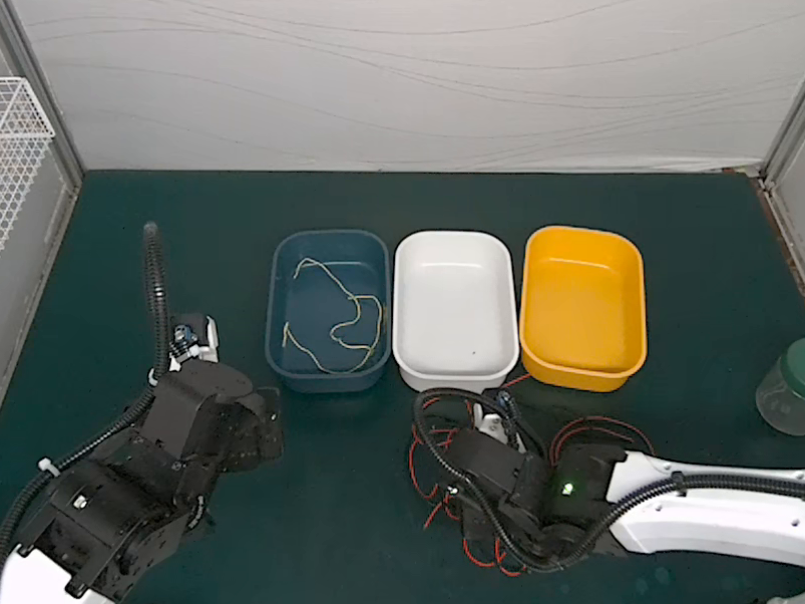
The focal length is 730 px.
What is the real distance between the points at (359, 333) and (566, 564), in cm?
50.9
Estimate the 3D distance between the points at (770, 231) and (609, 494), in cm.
77.0
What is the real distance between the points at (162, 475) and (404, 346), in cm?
52.4
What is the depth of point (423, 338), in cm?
102.4
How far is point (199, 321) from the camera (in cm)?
64.4
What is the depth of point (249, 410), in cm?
55.6
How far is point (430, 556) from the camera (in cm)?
84.3
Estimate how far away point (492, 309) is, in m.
1.063
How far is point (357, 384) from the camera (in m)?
0.972
